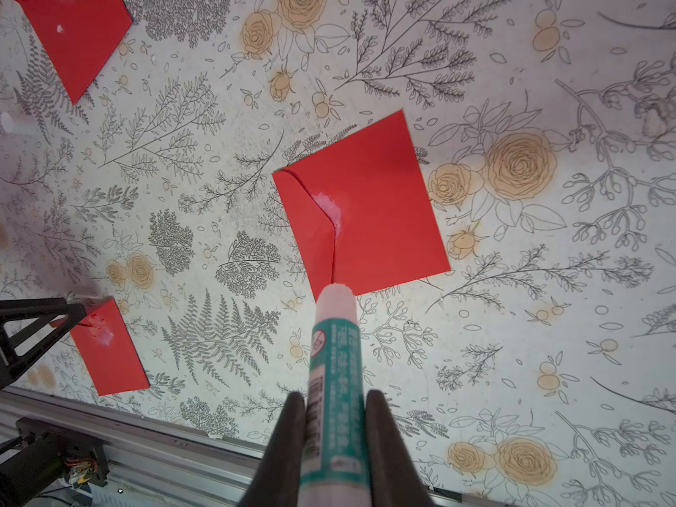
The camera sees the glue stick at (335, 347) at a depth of 9.3 centimeters.
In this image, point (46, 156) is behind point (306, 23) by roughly 11.4 centimeters.
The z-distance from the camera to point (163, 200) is 26.2 centimeters.
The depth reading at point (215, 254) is 25.5 centimeters.
